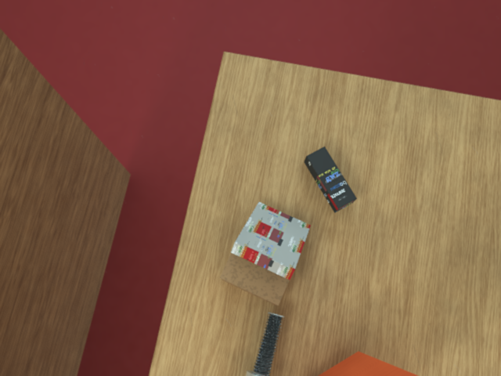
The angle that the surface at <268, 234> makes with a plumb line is 45°.
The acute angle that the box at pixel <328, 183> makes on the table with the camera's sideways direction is 61°.
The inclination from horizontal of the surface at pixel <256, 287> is 0°.
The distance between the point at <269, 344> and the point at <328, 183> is 19.3 cm.
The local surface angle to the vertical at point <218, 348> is 90°.
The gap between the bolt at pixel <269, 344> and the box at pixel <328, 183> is 13.6 cm.
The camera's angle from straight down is 14°.
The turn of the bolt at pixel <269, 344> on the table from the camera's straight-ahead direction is 15°.
